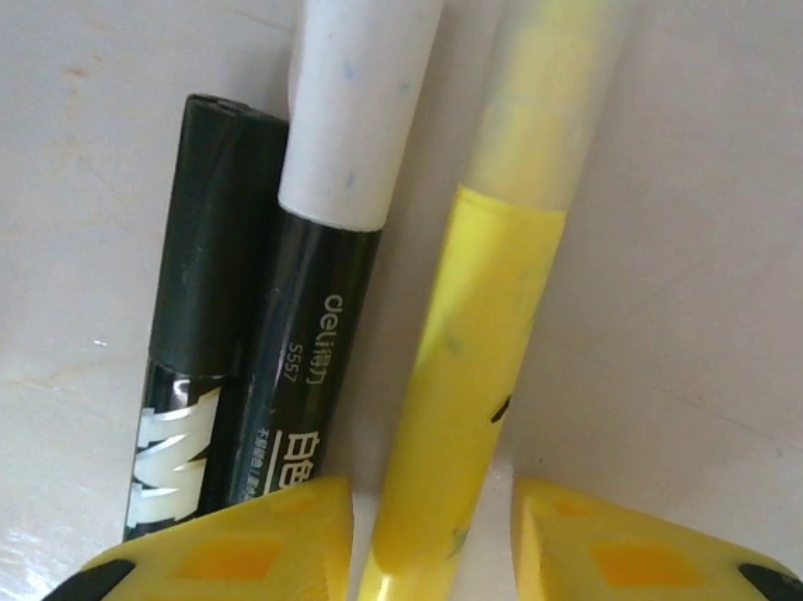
**To have a horizontal scan of the image reach the yellow pen seen at x=477, y=335 before the black pen seen at x=203, y=293, should it begin at the right or left edge?**
right

**Suppose the black pen seen at x=203, y=293 stays put and the yellow pen seen at x=477, y=335 gets nudged away from it. Seen from the camera, does the yellow pen seen at x=477, y=335 slide right or left?**
right

